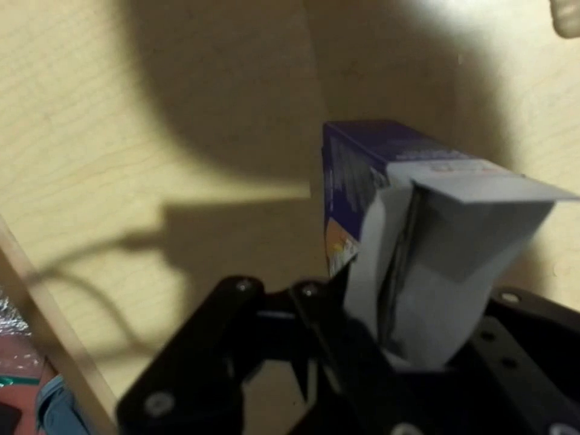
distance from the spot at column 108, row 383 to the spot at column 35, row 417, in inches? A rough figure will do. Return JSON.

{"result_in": 15}

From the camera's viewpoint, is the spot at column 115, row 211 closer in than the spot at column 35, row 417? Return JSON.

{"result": true}

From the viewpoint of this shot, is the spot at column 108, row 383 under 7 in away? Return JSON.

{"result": false}

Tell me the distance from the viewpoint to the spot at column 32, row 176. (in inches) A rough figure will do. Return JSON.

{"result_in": 11}

